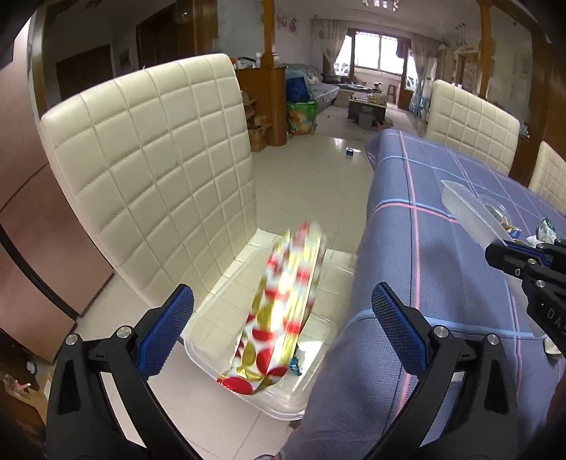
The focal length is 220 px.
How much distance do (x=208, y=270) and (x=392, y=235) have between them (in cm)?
40.4

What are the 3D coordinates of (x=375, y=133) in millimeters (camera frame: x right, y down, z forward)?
(1313, -1326, 2676)

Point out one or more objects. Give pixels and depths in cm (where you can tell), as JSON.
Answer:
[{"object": "cream quilted chair", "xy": [152, 170], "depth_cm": 28.2}, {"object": "clear plastic bin", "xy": [283, 407]}, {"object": "blue checked cloth", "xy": [442, 283], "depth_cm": 16.9}]

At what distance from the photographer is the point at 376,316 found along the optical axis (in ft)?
0.33

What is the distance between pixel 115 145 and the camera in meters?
0.21

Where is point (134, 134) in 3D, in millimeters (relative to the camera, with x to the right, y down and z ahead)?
(-209, -131, 236)

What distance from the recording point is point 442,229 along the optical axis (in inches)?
8.78

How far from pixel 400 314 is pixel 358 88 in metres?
5.09

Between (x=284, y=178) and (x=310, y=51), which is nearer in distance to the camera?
(x=284, y=178)

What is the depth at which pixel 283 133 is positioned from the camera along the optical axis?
7.209ft

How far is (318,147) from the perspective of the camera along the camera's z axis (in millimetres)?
2211

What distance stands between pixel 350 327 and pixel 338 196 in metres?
1.46

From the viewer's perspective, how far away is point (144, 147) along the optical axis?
0.847 ft

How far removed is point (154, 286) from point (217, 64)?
428 mm

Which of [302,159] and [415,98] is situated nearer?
[302,159]

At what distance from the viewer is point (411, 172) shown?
32.5 cm

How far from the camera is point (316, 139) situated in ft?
7.82
